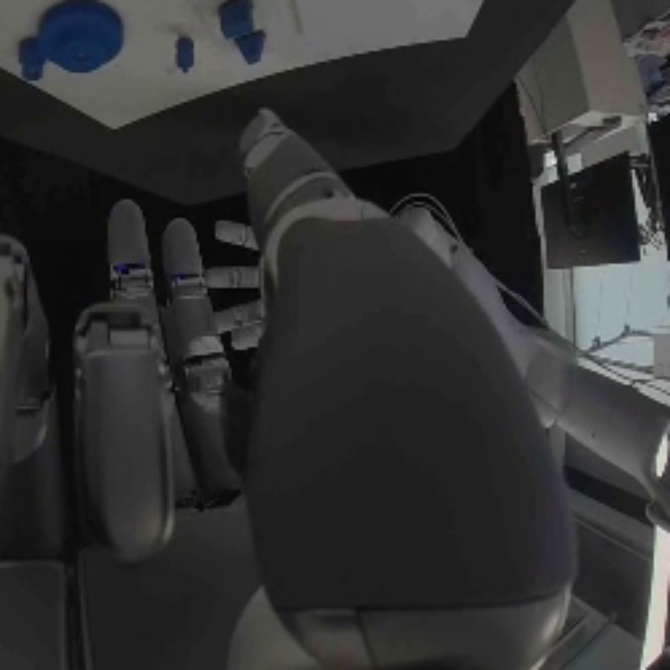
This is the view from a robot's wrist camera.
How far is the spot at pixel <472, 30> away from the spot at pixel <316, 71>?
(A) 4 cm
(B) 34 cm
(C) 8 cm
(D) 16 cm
(D) 16 cm
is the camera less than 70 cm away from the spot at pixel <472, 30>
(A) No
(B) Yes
(B) Yes
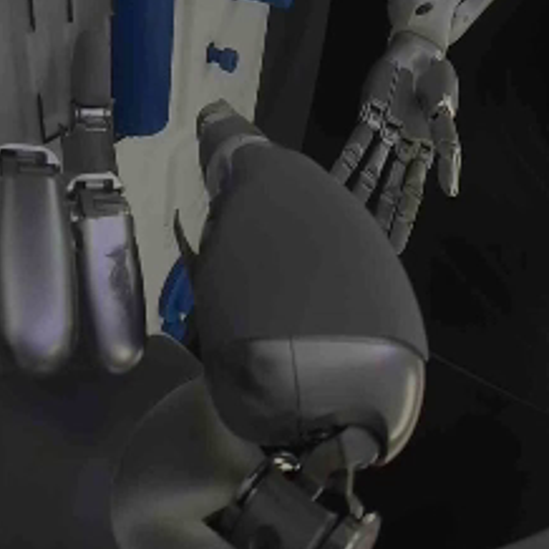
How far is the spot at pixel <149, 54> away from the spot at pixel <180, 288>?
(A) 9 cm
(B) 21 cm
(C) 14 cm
(B) 21 cm
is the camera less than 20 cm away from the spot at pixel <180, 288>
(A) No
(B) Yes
(A) No
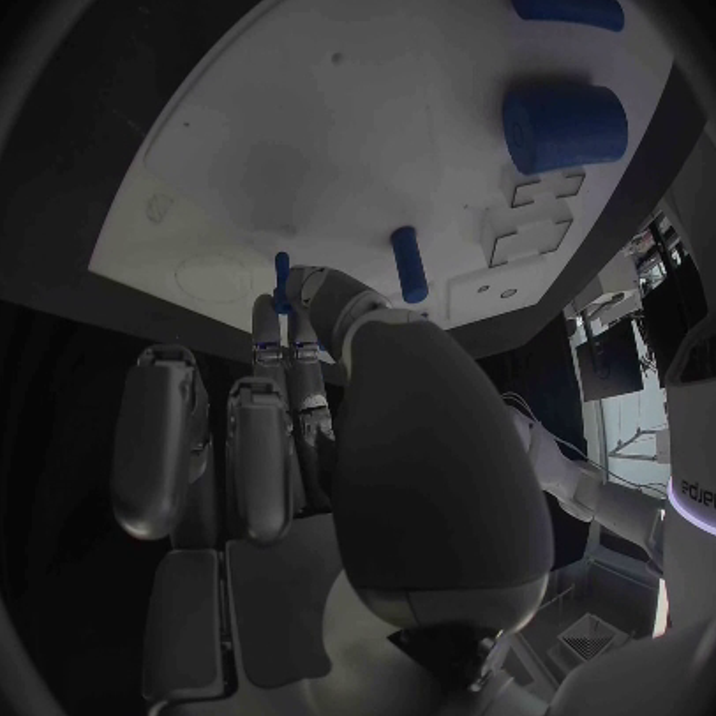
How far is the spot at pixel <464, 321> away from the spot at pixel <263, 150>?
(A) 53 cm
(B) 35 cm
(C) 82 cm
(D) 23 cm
(B) 35 cm
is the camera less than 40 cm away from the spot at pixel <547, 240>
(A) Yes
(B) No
(A) Yes
